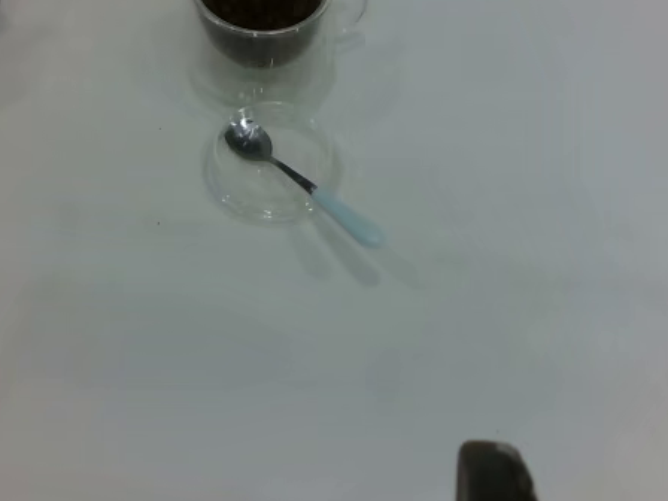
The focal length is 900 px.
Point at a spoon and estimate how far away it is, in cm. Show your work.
Pixel: (246, 136)
Opposite edges: (229, 123), (373, 247)
Apparent span = sqrt((373 - 229)^2 + (247 - 123)^2) = 190 px
Physical span: about 12.4 cm
Distance = focal length * physical span / apparent span = 900 * 12.4 / 190 = 58.7 cm
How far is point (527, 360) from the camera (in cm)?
51.1
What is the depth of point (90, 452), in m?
0.468
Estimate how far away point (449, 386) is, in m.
0.499
